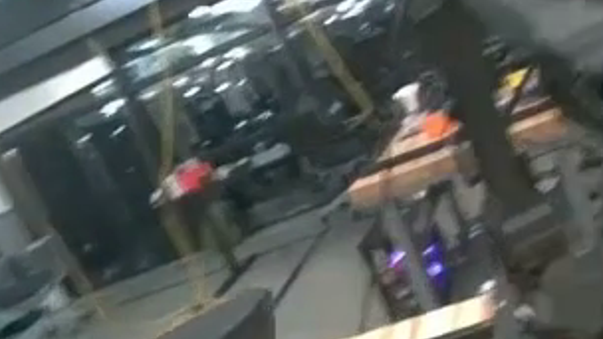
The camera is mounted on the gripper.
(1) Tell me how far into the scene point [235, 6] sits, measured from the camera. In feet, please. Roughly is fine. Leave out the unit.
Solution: 16
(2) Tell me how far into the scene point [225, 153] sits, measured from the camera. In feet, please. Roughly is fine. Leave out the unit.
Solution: 17
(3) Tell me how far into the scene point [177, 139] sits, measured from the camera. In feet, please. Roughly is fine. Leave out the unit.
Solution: 17
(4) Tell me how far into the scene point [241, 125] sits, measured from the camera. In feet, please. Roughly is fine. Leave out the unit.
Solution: 16
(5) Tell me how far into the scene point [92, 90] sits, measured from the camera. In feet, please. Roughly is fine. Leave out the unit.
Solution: 17
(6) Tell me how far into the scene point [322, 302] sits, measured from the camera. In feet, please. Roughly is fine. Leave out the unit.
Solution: 12
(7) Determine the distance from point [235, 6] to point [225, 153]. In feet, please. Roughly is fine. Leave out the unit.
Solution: 4
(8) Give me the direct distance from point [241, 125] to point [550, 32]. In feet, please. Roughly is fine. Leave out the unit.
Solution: 15
